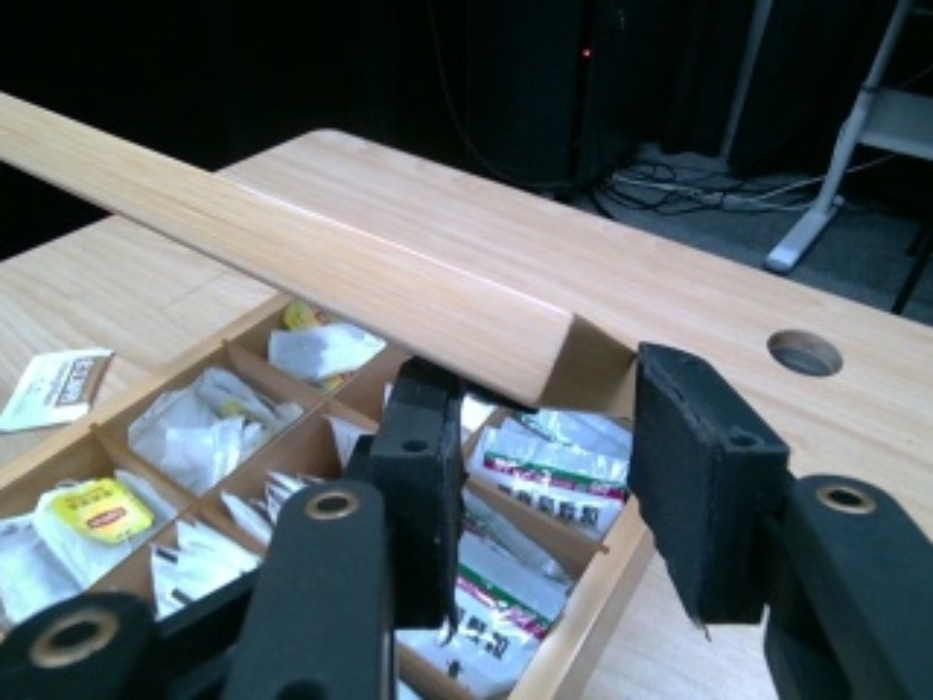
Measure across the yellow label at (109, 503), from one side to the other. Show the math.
Actual size ≈ 2.3 cm
Edges: (82, 531), (125, 488)
Size in the image = √((125 - 82)² + (531 - 488)²) = 61 px
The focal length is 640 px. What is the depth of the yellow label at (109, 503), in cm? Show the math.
Depth = focal length × actual size / size in the image = 640 × 2.3 / 61 = 24.1 cm
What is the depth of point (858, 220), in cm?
196.4
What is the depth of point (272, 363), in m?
0.320
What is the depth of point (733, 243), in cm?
185.0
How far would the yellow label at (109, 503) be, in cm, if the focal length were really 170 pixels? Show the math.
Depth = focal length × actual size / size in the image = 170 × 2.3 / 61 = 6.4 cm
